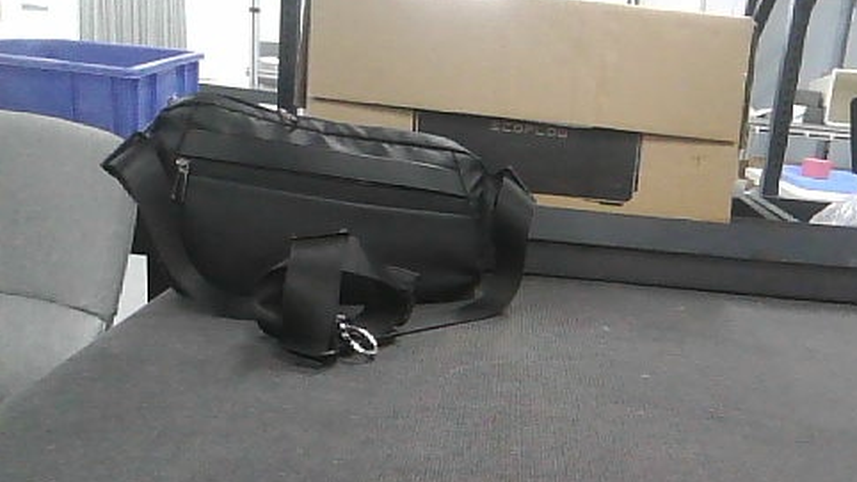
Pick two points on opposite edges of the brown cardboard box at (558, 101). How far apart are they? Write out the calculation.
Physical span ≈ 46.5 cm
Edge pixels: (306, 73), (741, 122)
Apparent span = √((741 - 306)² + (122 - 73)²) = 438 px
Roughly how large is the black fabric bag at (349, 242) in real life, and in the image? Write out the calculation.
Physical span ≈ 32.6 cm
Edge pixels: (138, 202), (522, 275)
Apparent span = √((522 - 138)² + (275 - 202)²) = 391 px
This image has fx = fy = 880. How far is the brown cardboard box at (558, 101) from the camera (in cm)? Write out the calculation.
Distance = focal length · physical span / apparent span = 880 · 46.5 / 438 = 93.4 cm
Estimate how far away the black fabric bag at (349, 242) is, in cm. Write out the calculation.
Distance = focal length · physical span / apparent span = 880 · 32.6 / 391 = 73.4 cm
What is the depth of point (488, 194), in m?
0.774
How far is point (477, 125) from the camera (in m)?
0.950
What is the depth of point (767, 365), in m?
0.735
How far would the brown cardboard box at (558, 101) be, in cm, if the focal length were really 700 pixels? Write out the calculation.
Distance = focal length · physical span / apparent span = 700 · 46.5 / 438 = 74.3 cm
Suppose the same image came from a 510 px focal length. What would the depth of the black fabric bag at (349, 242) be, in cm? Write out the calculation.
Distance = focal length · physical span / apparent span = 510 · 32.6 / 391 = 42.5 cm
